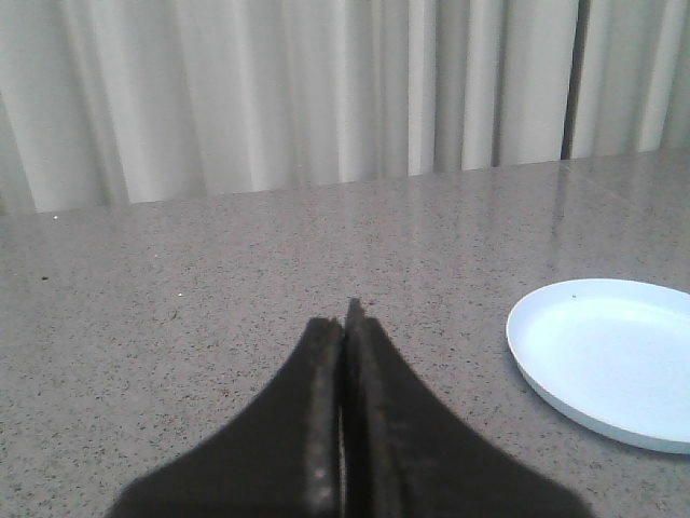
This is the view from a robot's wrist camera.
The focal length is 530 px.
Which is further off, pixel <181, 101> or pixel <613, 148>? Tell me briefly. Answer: As for pixel <181, 101> and pixel <613, 148>, the farther away is pixel <613, 148>.
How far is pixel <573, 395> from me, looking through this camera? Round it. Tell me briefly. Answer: From the lens, pixel <573, 395> is about 14 inches away.
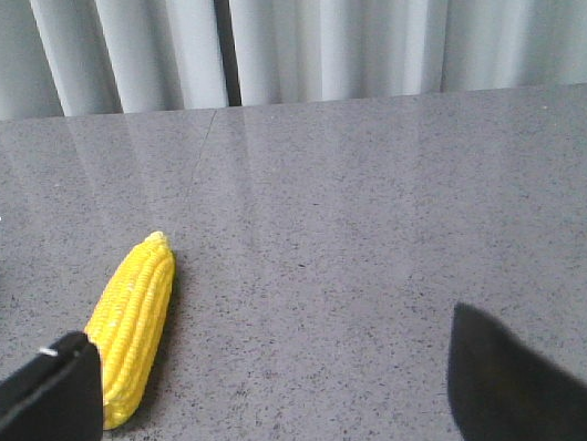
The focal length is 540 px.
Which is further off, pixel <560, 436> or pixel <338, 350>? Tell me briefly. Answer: As for pixel <560, 436> and pixel <338, 350>, the farther away is pixel <338, 350>.
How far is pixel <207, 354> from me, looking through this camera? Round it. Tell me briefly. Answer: From the lens, pixel <207, 354> is about 15 inches away.
